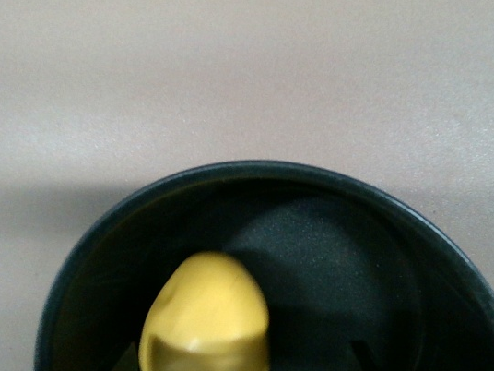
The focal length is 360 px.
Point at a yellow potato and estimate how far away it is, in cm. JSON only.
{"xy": [203, 349], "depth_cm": 14.6}
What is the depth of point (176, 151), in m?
0.201
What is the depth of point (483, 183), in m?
0.179
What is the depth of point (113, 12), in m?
0.199
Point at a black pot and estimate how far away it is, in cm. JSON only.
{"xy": [348, 266], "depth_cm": 19.0}
